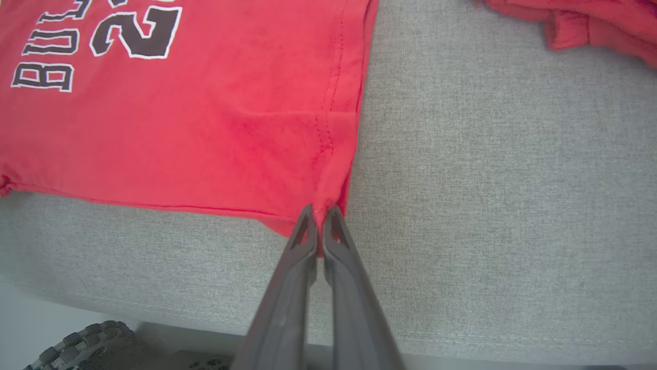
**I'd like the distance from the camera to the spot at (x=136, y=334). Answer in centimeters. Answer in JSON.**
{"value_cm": 17.9}

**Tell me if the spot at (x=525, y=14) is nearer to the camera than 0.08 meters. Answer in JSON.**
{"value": false}

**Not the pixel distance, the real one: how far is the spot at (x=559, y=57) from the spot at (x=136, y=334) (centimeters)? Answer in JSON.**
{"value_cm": 34.0}

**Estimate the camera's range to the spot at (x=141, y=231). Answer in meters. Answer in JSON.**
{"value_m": 0.176}

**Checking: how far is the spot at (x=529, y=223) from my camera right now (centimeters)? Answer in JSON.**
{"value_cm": 14.2}

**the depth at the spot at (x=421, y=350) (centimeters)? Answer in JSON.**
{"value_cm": 14.6}

